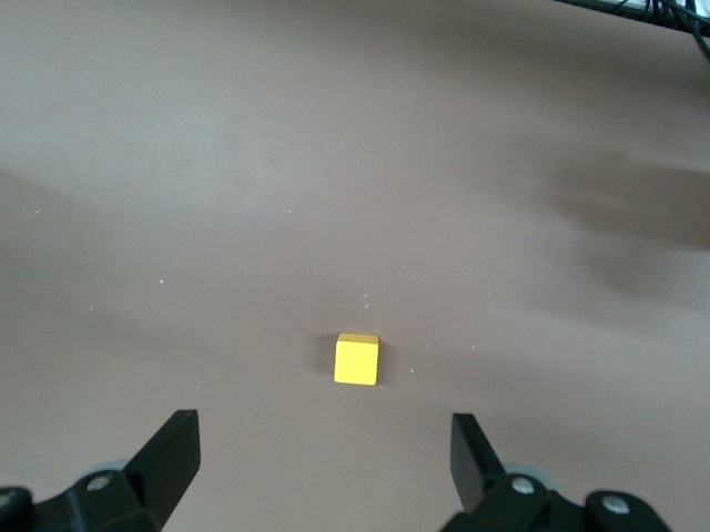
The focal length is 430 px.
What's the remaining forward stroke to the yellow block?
Approx. 33.7 centimeters.
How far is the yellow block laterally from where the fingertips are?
Around 1.3 centimeters right.
